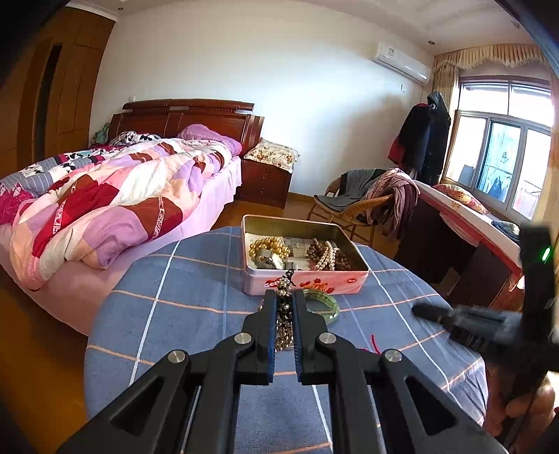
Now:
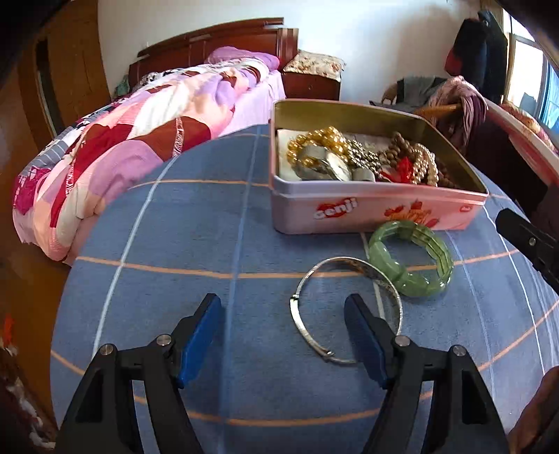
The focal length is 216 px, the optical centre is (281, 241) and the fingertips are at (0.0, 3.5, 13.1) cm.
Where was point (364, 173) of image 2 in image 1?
[291, 264]
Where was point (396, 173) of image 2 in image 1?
[312, 263]
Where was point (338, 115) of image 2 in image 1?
[282, 225]
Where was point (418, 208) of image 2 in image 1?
[319, 282]
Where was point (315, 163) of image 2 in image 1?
[265, 258]
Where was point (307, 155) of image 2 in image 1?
[261, 254]
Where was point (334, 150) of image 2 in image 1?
[276, 251]
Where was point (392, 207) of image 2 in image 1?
[303, 282]
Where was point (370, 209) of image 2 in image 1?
[292, 283]
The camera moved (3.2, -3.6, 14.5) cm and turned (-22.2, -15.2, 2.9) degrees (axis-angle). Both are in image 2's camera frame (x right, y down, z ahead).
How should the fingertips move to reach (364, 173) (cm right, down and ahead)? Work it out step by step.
Match in image 1: (291, 264)
Lens distortion: too large to triangulate
Estimated depth ≈ 16.9 cm
Right of the camera ≈ 7.1 cm
Down from the camera ≈ -5.8 cm
From the fingertips = (right, down, depth) − fingertips = (7.1, -5.8, 16.9) − (0.0, 3.5, 13.1) = (7.1, -9.3, 3.8) cm
Between the fingers? no
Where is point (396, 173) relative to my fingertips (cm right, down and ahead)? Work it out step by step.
Match in image 1: (312, 263)
Lens distortion: too large to triangulate
Estimated depth ≈ 17.4 cm
Right of the camera ≈ 10.8 cm
Down from the camera ≈ -6.3 cm
From the fingertips = (right, down, depth) − fingertips = (10.8, -6.3, 17.4) − (0.0, 3.5, 13.1) = (10.8, -9.8, 4.3) cm
Between the fingers? no
